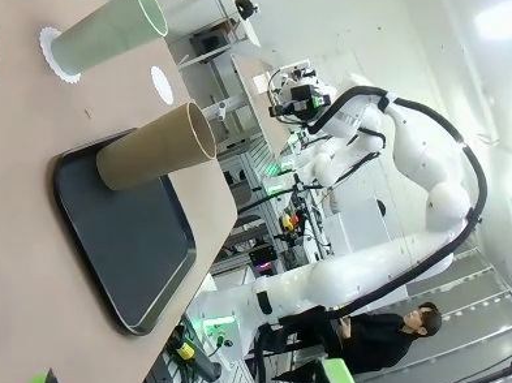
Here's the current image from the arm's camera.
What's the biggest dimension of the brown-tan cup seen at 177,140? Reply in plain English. The longest measurement of the brown-tan cup seen at 177,140 is around 16.7 cm.
